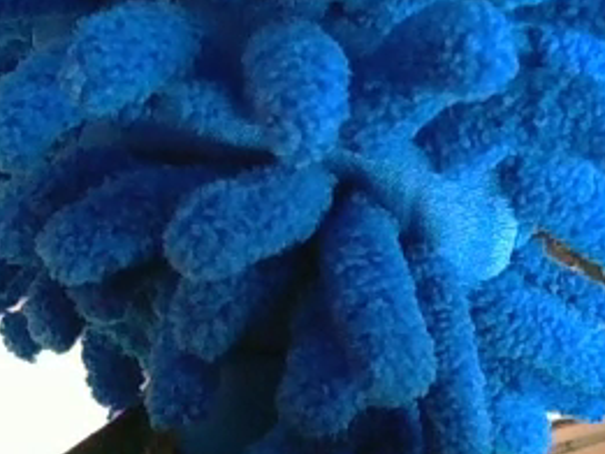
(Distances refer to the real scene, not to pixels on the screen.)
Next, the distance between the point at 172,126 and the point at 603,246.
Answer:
approximately 4.7 centimetres
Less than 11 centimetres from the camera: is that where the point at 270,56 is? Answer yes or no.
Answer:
yes
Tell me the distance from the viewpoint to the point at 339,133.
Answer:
approximately 8.8 centimetres
